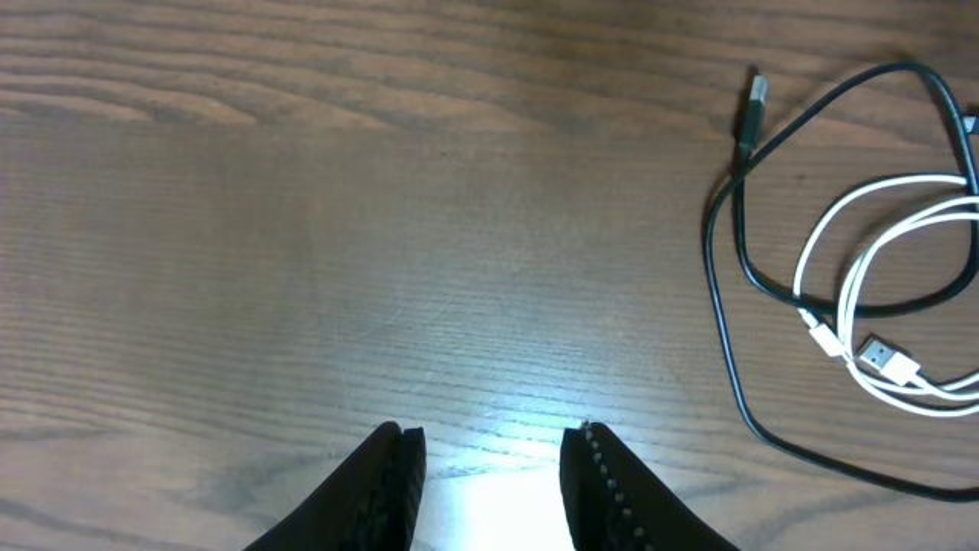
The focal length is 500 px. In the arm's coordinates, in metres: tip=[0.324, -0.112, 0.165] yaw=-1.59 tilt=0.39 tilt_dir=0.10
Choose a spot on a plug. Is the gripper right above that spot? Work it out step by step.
Plug: pixel (889, 360)
Spot straight below the gripper: (506, 316)
Offset right in the picture ≈ 0.200 m
Offset up in the picture ≈ -0.018 m
Picture right, in the arm's axes = (cos(yaw), sin(yaw)) = (cos(-1.59), sin(-1.59)) = (-0.019, -1.000)
Picture up, in the arm's axes = (-sin(yaw), cos(yaw)) = (1.000, -0.019)
Move = offset right × picture right + offset up × picture up = 0.200 × (-0.019, -1.000) + (-0.018) × (1.000, -0.019) = (-0.022, -0.200) m
Target = tip + move = (0.324, -0.112) + (-0.022, -0.200) = (0.302, -0.312) m
Distance to move = √((-0.022)² + (-0.200)²) = 0.201 m
Lined up (within 0.02 m)? 0.201 ≥ 0.02, so no
